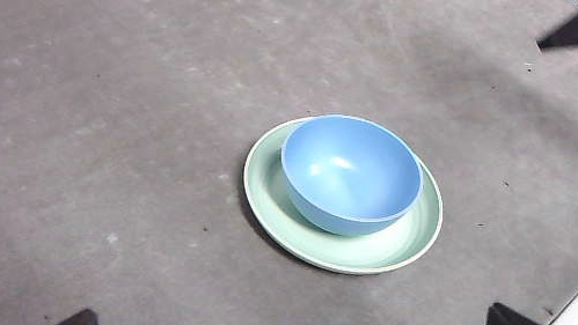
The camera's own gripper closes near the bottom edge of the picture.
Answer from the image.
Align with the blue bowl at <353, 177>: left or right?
right
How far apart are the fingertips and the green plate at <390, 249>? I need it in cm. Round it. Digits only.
39
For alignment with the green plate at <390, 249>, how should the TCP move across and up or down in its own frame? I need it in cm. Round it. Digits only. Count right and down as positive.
[9, 15]
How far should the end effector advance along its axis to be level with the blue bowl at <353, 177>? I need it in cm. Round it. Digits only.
41
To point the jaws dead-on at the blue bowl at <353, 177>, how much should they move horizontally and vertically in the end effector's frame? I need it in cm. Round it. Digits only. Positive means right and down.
[6, 10]
